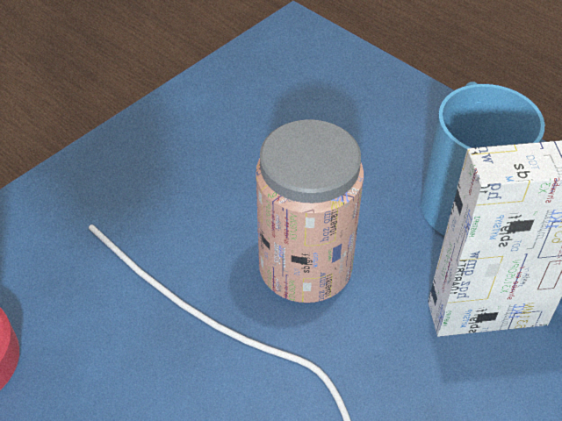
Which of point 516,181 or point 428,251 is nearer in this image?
point 516,181

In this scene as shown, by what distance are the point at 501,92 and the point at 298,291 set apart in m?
0.24

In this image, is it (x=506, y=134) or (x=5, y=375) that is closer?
(x=5, y=375)

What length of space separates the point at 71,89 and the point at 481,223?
55.70 inches

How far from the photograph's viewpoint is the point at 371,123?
79.2 centimetres

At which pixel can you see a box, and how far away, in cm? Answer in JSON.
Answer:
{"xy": [501, 242], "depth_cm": 54.6}

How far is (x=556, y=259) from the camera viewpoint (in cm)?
56.9

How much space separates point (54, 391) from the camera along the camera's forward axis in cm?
60.4

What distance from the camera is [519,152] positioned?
515 millimetres

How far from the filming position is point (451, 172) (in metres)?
0.65

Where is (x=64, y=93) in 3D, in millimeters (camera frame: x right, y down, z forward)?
(-480, -260, 1770)

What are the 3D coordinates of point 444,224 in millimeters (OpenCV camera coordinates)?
(142, 12, 691)

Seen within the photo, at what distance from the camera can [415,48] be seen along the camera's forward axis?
1.87 meters

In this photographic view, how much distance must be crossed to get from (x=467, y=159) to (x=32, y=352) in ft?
1.20

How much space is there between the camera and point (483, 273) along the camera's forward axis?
57.2cm

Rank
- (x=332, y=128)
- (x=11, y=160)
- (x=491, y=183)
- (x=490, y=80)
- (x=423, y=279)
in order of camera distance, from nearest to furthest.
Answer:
(x=491, y=183) → (x=332, y=128) → (x=423, y=279) → (x=11, y=160) → (x=490, y=80)

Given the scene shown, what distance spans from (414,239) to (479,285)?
121 millimetres

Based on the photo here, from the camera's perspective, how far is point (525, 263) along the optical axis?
22.41 inches
